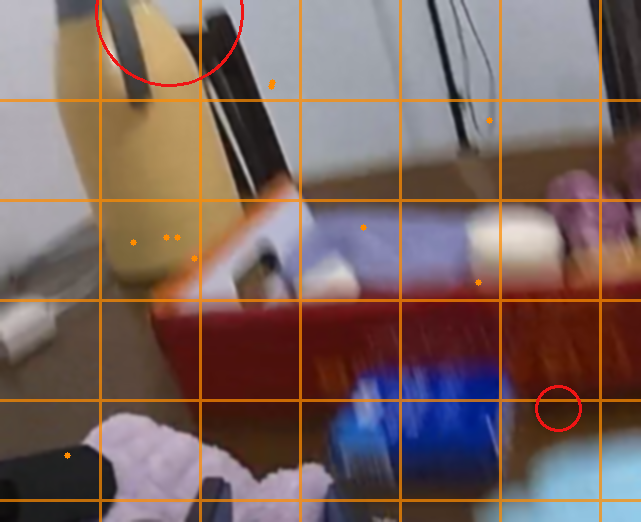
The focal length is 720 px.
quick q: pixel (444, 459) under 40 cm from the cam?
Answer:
Yes
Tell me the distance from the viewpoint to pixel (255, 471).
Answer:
33.8 cm
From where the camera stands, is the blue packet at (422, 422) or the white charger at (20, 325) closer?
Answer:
The blue packet
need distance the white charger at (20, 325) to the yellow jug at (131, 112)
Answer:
20.6 cm
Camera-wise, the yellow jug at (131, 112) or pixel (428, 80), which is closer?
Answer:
The yellow jug at (131, 112)
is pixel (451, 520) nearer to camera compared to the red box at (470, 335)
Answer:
Yes
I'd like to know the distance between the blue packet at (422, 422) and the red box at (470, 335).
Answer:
4.8 cm
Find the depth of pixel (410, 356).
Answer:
33.7 cm
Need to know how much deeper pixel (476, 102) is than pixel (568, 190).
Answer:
153.3 cm
